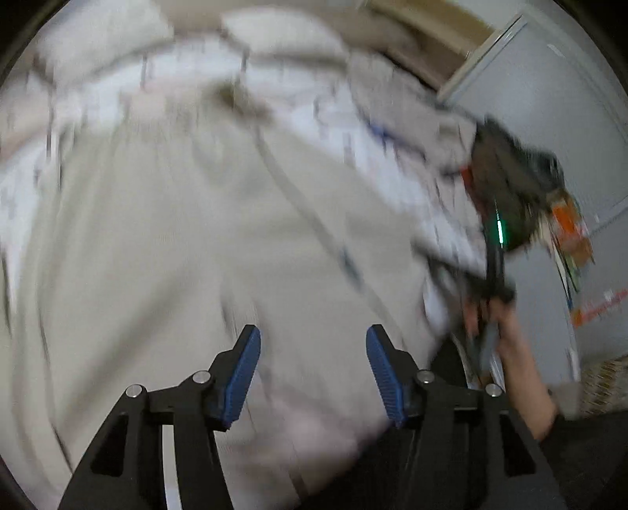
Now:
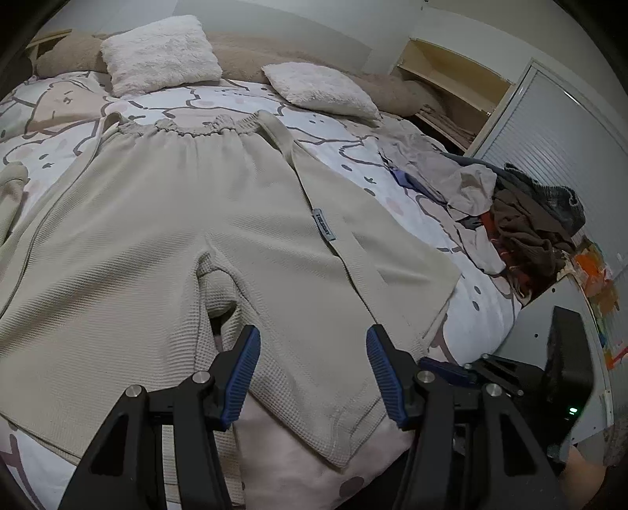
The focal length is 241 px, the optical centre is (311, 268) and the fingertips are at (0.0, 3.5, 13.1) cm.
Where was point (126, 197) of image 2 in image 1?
[114, 234]
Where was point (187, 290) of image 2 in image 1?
[209, 323]
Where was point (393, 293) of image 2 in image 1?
[383, 277]
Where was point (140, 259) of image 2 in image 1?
[156, 299]
